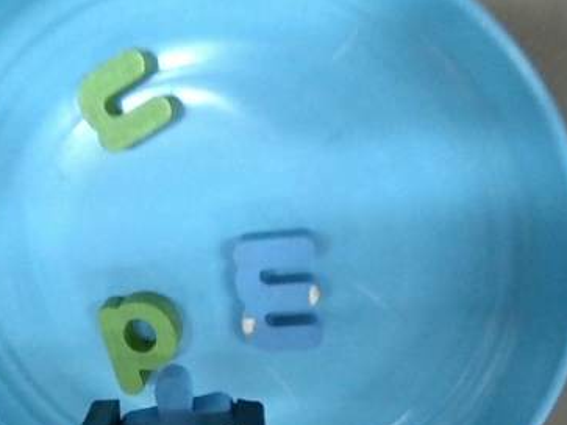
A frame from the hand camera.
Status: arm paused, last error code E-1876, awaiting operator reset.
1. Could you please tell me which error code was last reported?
Error code E-1876
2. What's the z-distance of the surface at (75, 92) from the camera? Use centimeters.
17.3 centimetres.
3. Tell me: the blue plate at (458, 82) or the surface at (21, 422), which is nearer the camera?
The blue plate at (458, 82).
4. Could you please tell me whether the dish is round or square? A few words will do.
It is round.
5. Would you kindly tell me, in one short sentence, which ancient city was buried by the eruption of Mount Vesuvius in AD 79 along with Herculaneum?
The ancient city of Pompeii was buried by that eruption.
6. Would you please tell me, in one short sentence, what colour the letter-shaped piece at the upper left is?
The letter-shaped piece at the upper left is green.
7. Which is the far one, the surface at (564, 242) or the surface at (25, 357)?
The surface at (25, 357).
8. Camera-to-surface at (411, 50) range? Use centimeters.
16.2 centimetres.
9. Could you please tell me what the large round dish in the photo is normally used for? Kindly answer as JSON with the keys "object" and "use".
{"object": "large round dish", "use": "holding or serving food"}
